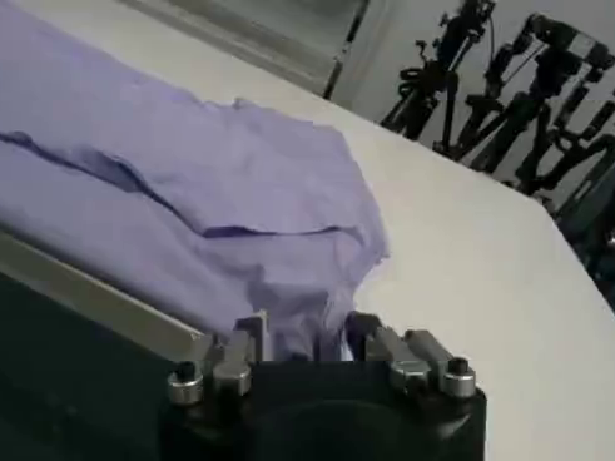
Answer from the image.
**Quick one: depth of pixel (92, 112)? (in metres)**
0.366m.

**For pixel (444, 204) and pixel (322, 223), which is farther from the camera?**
Pixel (444, 204).

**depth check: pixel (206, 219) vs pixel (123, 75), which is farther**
Pixel (123, 75).

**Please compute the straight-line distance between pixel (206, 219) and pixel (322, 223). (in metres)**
0.103m.

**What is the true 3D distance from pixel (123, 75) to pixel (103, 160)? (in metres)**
0.193m.

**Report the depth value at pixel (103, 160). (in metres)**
0.308m.

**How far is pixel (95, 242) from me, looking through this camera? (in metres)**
0.249m.

